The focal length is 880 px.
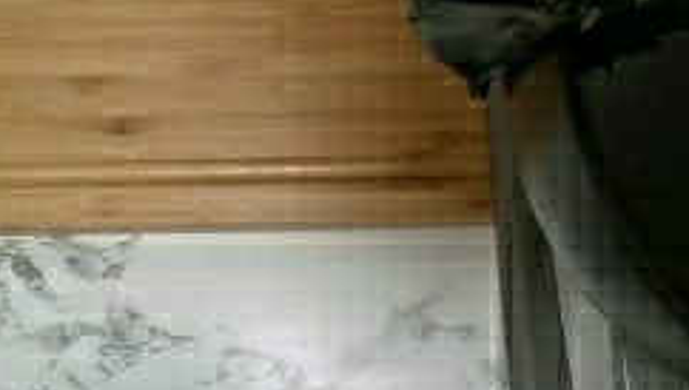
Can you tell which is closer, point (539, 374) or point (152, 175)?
point (539, 374)

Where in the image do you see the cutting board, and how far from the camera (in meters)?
(95,61), 0.324 meters

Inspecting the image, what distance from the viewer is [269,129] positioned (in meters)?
0.319

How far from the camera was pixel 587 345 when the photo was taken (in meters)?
0.283

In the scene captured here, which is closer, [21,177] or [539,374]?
[539,374]

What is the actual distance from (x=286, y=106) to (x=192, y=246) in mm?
63

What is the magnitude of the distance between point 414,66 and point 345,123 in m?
0.032

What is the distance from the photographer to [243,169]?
0.317 metres

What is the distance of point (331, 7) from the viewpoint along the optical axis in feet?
1.065

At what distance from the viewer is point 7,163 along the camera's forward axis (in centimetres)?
32.1

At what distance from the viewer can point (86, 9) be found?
0.327m

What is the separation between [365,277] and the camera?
32.5cm

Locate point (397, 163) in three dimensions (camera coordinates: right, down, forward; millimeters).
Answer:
(19, -11, 315)

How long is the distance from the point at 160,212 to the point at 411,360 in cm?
10.6

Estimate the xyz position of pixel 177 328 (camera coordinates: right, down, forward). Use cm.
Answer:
(-6.2, 5.0, 32.4)

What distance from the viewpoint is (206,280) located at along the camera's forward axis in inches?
12.85

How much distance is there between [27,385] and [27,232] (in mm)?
56
